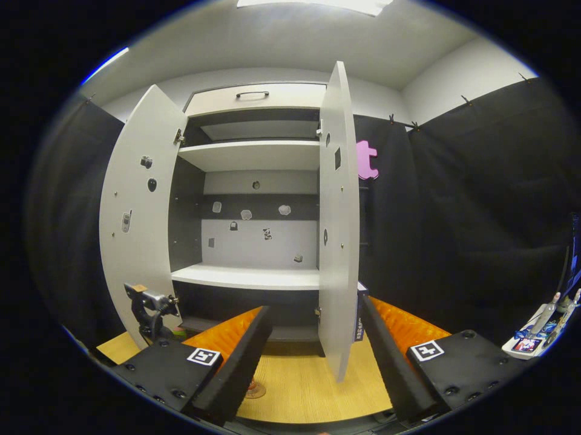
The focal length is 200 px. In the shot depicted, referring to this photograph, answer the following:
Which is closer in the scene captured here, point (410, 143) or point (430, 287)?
point (430, 287)

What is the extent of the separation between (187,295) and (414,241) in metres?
1.18

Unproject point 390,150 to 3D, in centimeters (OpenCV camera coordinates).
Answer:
(60.7, -48.1, 102.8)

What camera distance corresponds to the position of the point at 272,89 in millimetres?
548

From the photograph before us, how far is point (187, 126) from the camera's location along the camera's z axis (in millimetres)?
560

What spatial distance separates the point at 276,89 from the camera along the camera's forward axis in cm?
54.8

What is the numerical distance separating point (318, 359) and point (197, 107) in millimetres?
1077

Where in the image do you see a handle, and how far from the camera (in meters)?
(253, 93), 0.544 meters

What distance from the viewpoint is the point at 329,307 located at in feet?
1.20

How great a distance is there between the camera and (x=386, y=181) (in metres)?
1.00

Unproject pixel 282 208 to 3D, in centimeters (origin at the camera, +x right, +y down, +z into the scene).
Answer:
(-3.5, -4.2, 81.5)

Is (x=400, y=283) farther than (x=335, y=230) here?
Yes

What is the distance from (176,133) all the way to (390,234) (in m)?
1.12

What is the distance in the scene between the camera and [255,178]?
0.82 meters

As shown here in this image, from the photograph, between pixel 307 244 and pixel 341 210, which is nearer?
pixel 341 210

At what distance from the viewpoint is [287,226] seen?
810 millimetres

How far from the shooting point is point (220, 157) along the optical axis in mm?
625

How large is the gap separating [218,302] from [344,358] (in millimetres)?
611
